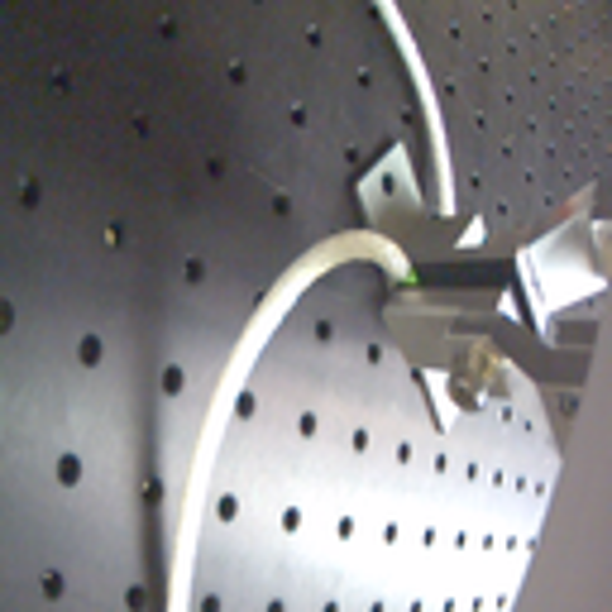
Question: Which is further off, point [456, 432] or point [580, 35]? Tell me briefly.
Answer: Point [580, 35] is further away.

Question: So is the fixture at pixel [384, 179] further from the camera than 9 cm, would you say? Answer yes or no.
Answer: Yes

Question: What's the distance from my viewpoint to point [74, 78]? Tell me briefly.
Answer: The depth is 12.3 cm.

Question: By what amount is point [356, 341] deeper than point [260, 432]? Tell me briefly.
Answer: Point [356, 341] is 2.4 cm farther back.

